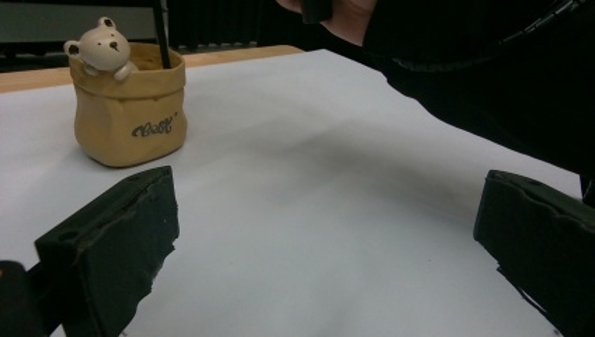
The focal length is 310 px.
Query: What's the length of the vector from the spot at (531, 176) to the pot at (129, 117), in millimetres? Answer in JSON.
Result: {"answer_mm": 457}
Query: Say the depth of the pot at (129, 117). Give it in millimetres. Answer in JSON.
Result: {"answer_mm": 221}
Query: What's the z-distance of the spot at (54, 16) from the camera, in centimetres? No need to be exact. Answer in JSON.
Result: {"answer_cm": 123}
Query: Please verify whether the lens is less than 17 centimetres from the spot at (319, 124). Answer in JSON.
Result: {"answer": false}
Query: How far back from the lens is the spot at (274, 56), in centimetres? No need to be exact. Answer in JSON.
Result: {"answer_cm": 62}
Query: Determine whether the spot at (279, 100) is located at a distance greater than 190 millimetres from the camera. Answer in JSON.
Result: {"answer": true}
